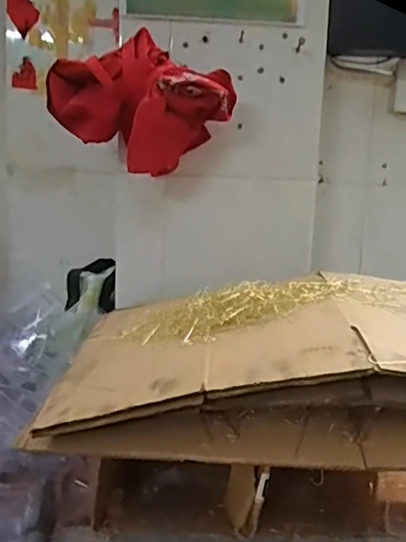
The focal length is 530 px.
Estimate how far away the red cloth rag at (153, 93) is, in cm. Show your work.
Endpoints: (58, 59), (195, 148)
Actual size ≈ 24.1 cm
Size in pixels = √((195 − 58)² + (148 − 59)²) = 163 px
Depth = focal length × actual size / size in pixels = 530 × 24.1 / 163 = 78.4 cm
